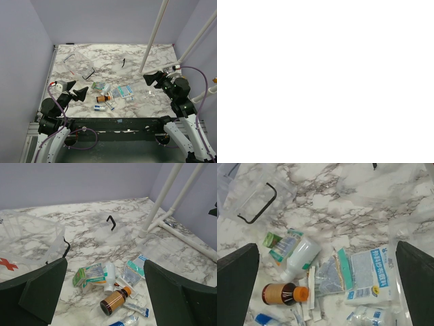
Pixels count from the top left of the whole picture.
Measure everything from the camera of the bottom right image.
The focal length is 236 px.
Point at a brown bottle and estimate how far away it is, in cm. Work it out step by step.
Pixel: (280, 293)
Endpoints: (285, 283), (285, 304)
Apparent size = 304 - 283 = 21 px
Real size ~ 4.0 cm
Distance = focal length * real size / apparent size = 236 * 4.0 / 21 = 45.0 cm
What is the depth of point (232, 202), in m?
0.808
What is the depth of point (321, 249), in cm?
50.9
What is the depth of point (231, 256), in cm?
11.6
